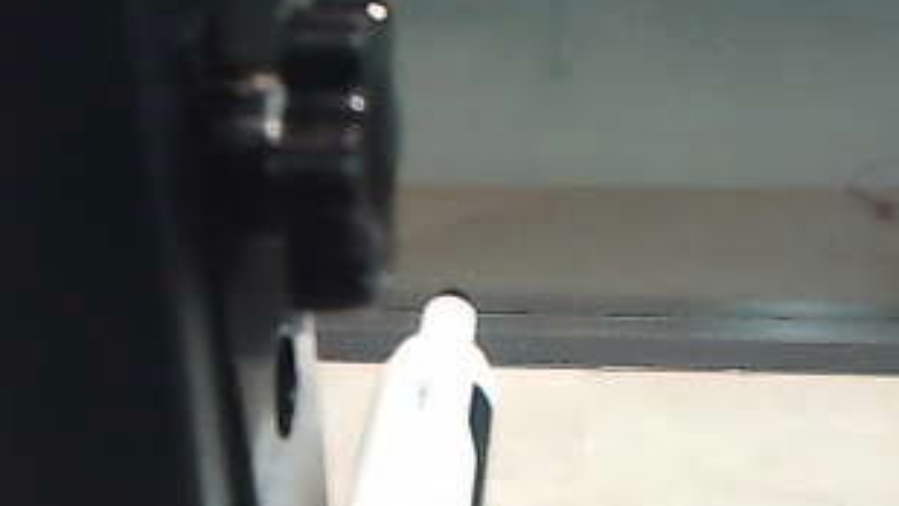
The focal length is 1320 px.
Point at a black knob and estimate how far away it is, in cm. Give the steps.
Pixel: (309, 129)
Endpoints: (305, 7), (318, 309)
Size in pixels = √((318 − 305)² + (309 − 7)²) = 302 px
Actual size ≈ 2.1 cm
Distance = focal length × actual size ÷ size in pixels = 1320 × 2.1 ÷ 302 = 9.2 cm
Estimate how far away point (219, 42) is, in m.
0.09
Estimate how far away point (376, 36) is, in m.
0.09
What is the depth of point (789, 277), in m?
1.74
